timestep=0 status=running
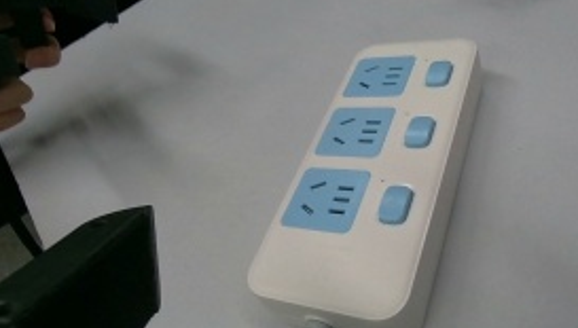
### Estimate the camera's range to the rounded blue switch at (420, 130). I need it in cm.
20.8 cm

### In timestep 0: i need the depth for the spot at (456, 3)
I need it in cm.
32.2 cm

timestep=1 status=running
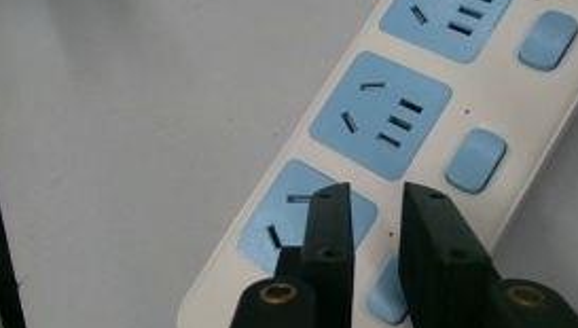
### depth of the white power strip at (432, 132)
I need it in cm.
13.2 cm

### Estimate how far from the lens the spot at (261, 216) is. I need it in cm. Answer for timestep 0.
25.6 cm

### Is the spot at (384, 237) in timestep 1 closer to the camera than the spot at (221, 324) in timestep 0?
yes

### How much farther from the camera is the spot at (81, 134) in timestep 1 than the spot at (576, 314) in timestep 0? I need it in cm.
6.8 cm

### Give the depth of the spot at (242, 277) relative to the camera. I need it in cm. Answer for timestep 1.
13.9 cm

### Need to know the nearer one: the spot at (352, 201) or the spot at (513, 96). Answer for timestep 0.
the spot at (352, 201)

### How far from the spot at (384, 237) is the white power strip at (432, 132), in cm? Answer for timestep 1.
3.4 cm

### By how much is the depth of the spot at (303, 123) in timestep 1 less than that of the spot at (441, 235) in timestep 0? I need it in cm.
4.4 cm

